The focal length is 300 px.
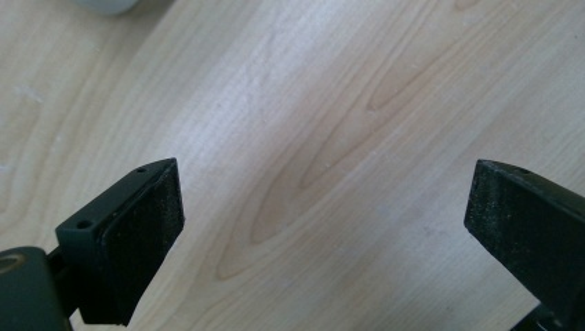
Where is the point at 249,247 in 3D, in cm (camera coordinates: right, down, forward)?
(-2.3, 4.3, 15.6)

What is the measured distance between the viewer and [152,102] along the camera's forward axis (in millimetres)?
151

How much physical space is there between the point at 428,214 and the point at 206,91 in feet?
0.408

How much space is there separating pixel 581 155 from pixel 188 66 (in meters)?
0.188

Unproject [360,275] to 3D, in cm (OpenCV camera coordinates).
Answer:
(3.5, 5.6, 15.2)

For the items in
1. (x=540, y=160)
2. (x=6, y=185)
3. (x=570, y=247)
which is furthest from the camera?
(x=6, y=185)

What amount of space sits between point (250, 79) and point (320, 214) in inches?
2.95

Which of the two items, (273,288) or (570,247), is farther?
(273,288)

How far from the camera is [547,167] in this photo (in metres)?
0.137

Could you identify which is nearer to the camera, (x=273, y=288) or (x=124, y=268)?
(x=124, y=268)

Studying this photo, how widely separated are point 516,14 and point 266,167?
5.17 inches

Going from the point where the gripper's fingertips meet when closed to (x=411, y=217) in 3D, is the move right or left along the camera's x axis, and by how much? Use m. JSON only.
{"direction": "right", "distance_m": 0.049}

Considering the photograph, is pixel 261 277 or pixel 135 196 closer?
pixel 135 196

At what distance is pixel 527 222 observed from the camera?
72 mm

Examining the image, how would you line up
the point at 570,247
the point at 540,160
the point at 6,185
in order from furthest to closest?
the point at 6,185 > the point at 540,160 > the point at 570,247

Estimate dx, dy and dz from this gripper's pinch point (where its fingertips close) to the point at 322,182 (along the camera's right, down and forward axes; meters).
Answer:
(0.005, 0.001, 0.035)

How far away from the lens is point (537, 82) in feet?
0.436

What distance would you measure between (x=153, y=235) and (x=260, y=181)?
0.255 feet

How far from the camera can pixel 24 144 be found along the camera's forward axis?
0.527 feet

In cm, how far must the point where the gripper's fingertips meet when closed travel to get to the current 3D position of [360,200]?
4.3

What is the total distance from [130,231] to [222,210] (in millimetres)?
89

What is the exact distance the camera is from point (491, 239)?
0.278 feet

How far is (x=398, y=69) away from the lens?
0.138m

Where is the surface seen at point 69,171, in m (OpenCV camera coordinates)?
(-0.120, 0.003, 0.160)

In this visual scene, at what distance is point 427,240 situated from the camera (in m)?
0.147

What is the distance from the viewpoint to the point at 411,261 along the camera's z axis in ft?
0.489

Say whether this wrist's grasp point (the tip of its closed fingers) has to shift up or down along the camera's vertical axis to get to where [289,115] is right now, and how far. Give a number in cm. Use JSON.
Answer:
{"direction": "up", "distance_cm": 3.2}
